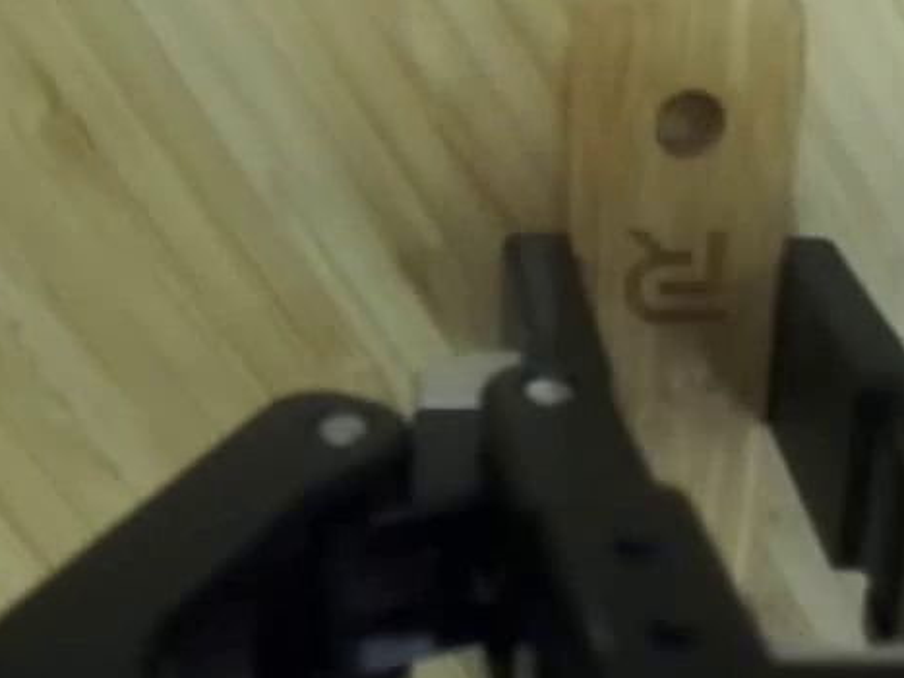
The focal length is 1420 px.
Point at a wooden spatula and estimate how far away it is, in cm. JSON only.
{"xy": [686, 37], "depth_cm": 15.5}
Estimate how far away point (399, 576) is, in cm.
11.9
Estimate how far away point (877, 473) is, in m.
0.138
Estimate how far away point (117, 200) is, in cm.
17.5
